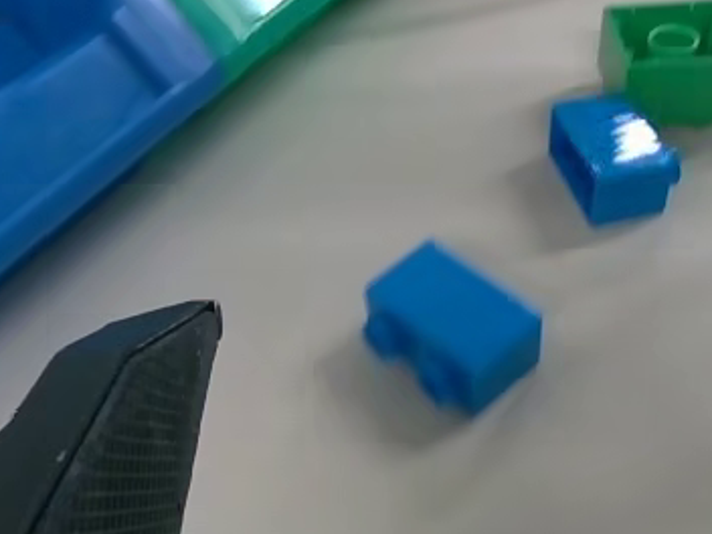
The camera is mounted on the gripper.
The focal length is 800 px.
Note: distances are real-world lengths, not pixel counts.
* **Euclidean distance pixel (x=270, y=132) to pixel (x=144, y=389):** 16.6 centimetres
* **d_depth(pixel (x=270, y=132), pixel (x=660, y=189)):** 5.0 centimetres
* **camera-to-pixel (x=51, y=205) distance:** 17.5 centimetres
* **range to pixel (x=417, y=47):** 25.9 centimetres
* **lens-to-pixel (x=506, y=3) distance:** 27.2 centimetres
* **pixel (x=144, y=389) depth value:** 7.9 centimetres
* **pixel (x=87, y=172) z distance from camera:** 18.0 centimetres
